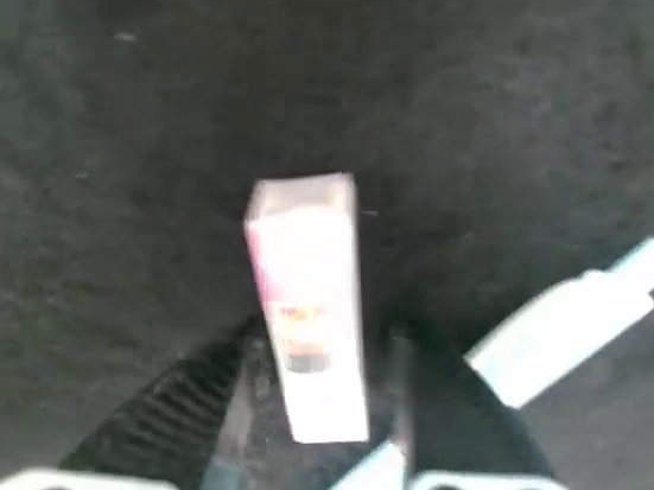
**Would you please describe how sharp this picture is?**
Blurry and out of focus.

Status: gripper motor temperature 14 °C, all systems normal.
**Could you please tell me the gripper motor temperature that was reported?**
The reported gripper motor temperature is 14 °C.

**Where along the depth axis is the point at (305, 304), counting from the camera?**
12.2cm

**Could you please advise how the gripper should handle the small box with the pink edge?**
Grip its sides gently.

**How far away from the viewer does pixel (433, 113) sit?**
10.6cm

**Which is farther out, pixel (397, 52) or pixel (610, 343)?**
pixel (610, 343)

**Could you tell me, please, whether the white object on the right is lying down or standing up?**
It is lying down on the dark surface.

